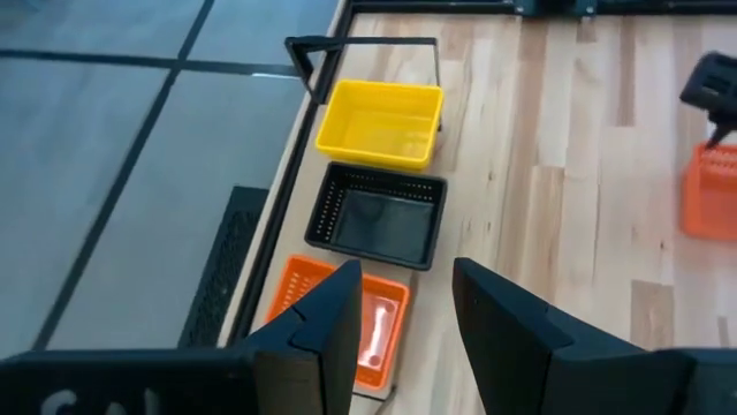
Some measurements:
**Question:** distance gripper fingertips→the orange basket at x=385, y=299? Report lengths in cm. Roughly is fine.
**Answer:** about 38 cm

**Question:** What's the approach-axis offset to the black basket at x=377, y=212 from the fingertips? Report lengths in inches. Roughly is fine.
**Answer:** about 15 in

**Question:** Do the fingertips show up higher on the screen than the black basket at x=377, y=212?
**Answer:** no

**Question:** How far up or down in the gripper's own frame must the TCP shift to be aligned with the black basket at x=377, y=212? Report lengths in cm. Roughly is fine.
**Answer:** down: 12 cm

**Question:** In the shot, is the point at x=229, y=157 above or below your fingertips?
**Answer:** above

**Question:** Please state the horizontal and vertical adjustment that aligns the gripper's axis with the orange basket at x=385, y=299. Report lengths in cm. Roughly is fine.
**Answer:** right: 1 cm, down: 21 cm

